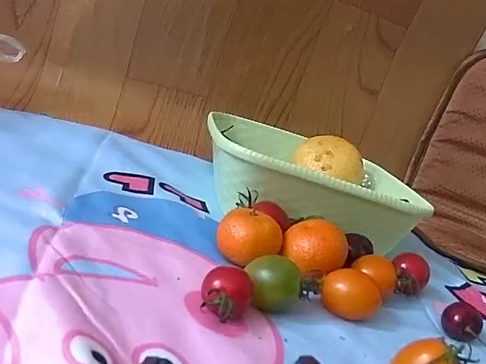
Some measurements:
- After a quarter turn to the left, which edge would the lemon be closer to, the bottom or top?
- top
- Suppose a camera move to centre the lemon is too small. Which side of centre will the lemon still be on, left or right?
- right
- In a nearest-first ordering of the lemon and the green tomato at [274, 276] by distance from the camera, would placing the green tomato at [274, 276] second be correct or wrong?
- wrong
